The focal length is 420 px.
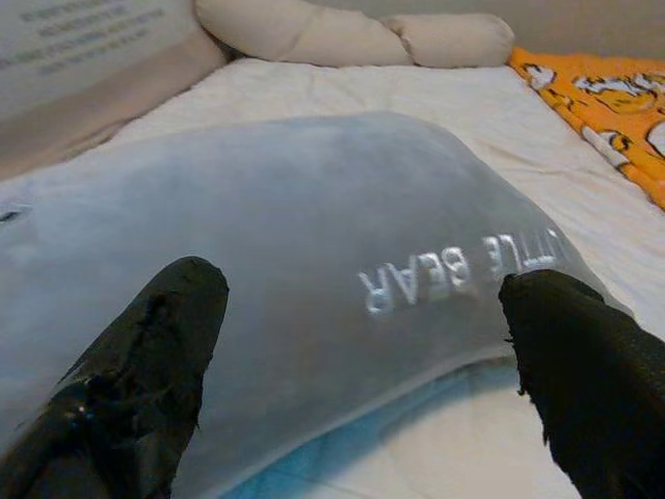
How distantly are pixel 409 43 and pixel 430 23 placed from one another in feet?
0.224

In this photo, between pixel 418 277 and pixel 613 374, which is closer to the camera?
pixel 613 374

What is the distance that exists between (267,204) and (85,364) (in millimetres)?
142

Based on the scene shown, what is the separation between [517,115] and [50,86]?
698 mm

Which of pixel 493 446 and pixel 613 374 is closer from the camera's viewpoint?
pixel 613 374

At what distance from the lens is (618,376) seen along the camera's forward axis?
65 mm

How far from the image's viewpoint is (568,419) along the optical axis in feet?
0.250

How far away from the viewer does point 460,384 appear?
0.288 meters

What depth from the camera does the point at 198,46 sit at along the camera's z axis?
2.850 feet

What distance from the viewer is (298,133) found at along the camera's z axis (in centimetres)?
24.6

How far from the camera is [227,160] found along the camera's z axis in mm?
218

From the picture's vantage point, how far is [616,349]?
0.067 metres

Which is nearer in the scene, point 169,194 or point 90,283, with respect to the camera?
point 90,283

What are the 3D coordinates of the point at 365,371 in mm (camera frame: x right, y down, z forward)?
(15, 59, 198)

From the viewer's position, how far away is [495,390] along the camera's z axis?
285mm

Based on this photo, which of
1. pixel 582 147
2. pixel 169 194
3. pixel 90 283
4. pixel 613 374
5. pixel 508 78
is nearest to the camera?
pixel 613 374

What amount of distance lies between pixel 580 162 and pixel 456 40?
497 millimetres

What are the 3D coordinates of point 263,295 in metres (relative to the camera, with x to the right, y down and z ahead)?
(-0.029, 0.021, 0.176)

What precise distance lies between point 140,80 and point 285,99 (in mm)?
243

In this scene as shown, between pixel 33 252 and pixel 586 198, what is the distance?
0.535 meters

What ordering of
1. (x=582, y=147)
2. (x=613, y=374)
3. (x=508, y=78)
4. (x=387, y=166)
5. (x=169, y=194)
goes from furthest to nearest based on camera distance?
(x=508, y=78) > (x=582, y=147) > (x=387, y=166) > (x=169, y=194) > (x=613, y=374)

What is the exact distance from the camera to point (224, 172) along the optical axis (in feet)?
0.690

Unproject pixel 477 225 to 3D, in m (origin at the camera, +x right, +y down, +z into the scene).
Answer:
(0.079, -0.012, 0.232)
